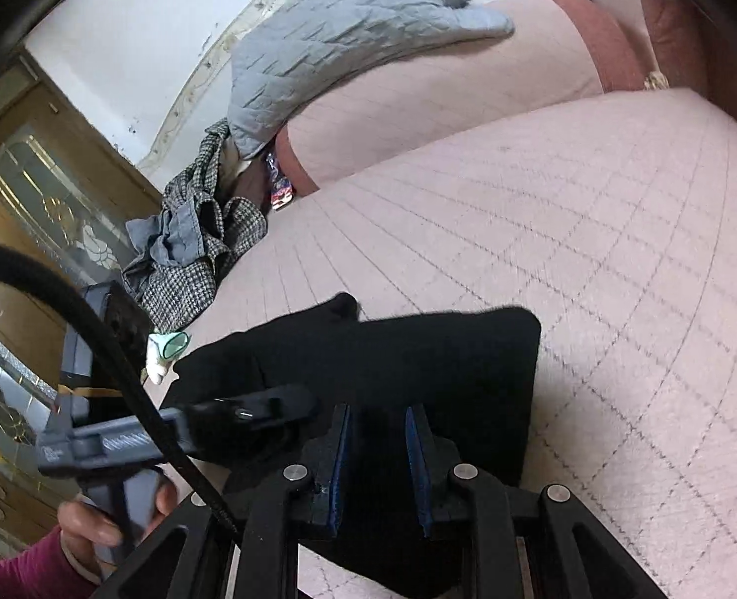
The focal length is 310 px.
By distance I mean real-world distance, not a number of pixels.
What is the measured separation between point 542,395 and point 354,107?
0.584 meters

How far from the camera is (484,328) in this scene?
0.444ft

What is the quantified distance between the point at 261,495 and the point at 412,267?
0.213m

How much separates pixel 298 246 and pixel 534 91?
0.460m

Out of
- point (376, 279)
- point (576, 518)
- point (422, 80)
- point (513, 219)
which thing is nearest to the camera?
point (576, 518)

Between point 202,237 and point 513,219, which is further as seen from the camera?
point 202,237

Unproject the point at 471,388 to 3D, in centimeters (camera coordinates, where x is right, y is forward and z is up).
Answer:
(4.3, 11.8, -3.6)

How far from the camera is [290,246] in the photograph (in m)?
0.468

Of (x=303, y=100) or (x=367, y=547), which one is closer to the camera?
(x=367, y=547)

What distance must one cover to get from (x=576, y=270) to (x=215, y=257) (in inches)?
23.88

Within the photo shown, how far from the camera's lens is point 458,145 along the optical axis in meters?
0.380

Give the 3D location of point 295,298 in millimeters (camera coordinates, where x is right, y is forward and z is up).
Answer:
(-82, 339, 2)

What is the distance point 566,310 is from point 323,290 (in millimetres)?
231

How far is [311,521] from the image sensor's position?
57mm

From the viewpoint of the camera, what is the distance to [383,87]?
46.7 cm

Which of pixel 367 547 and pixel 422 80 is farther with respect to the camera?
pixel 422 80

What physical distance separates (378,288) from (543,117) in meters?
0.337

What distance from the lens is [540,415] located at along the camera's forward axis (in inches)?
4.64

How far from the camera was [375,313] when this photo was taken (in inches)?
9.38

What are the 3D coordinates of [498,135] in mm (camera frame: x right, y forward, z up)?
(168, 338, 221)

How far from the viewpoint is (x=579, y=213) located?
0.588ft

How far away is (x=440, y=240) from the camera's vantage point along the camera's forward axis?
254 mm

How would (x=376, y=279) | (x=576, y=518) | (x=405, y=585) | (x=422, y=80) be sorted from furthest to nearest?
1. (x=422, y=80)
2. (x=376, y=279)
3. (x=405, y=585)
4. (x=576, y=518)
